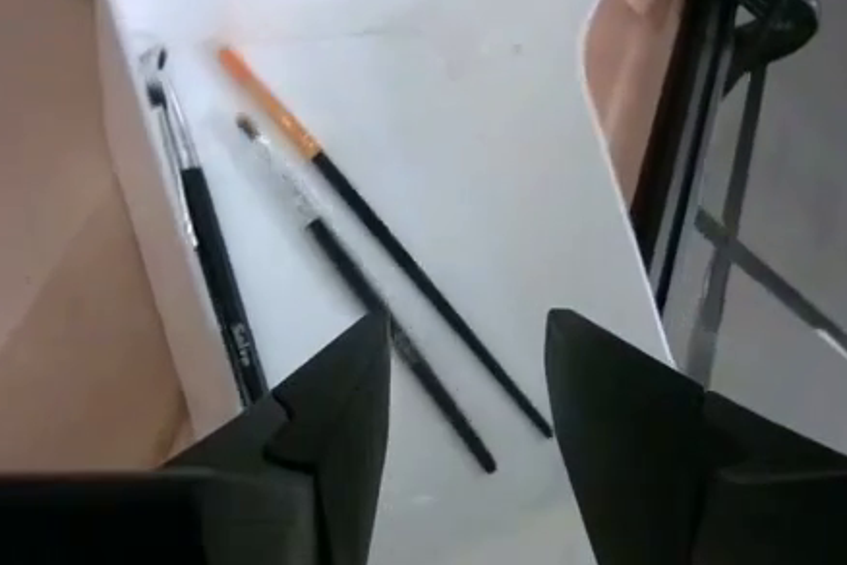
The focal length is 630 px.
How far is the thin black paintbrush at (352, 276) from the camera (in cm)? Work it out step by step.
Actual size ≈ 14.7 cm
Opposite edges: (238, 118), (494, 471)
Apparent size = √((494 − 238)² + (471 − 118)²) = 436 px
Distance from the camera = focal length × actual size ÷ apparent size = 630 × 14.7 ÷ 436 = 21.2 cm
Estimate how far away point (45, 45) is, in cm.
17.4
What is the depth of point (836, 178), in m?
2.049
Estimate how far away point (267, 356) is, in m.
0.190
